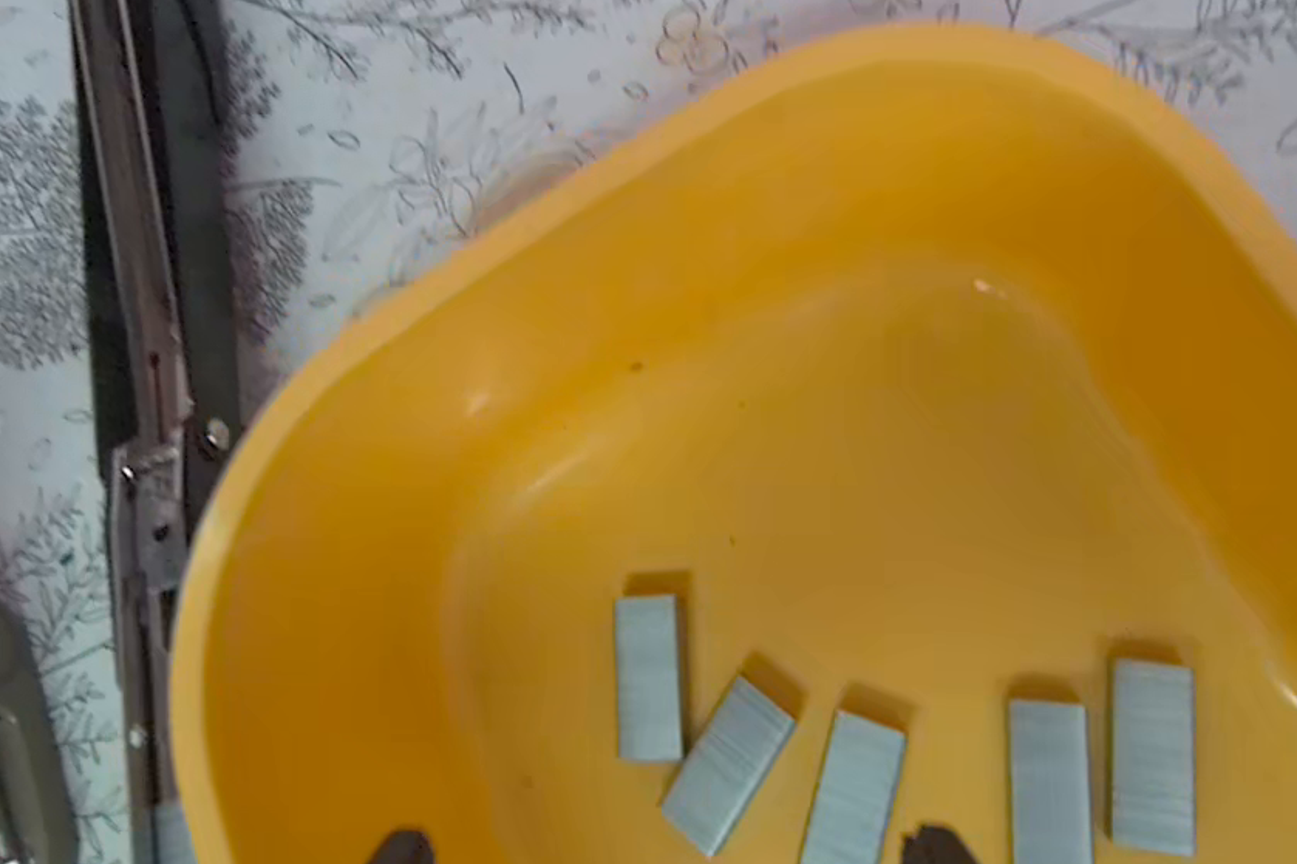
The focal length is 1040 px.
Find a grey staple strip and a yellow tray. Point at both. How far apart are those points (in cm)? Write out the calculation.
Grey staple strip: pixel (742, 733), depth ≈ 18.4 cm
Yellow tray: pixel (919, 359), depth ≈ 19.9 cm
Gap across the image ≈ 7.0 cm
Depth gap = 19.9 − 18.4 = 1.5 cm
Distance = √(gap across the image² + depth gap²) = √(7.0² + 1.5²) = 7.2 cm
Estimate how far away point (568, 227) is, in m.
0.16
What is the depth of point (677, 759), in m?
0.19
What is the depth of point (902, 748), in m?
0.18
